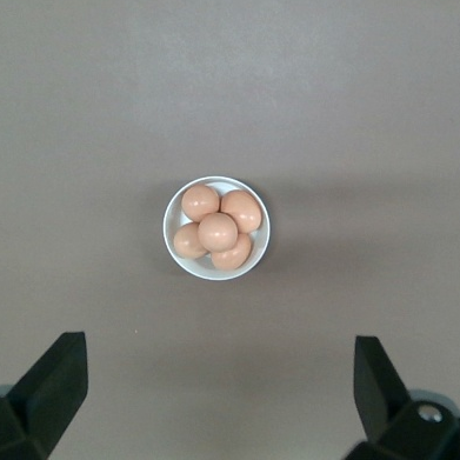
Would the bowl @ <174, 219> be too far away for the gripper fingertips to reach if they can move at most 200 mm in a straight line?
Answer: Yes
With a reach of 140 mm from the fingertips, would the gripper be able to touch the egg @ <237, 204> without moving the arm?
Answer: No
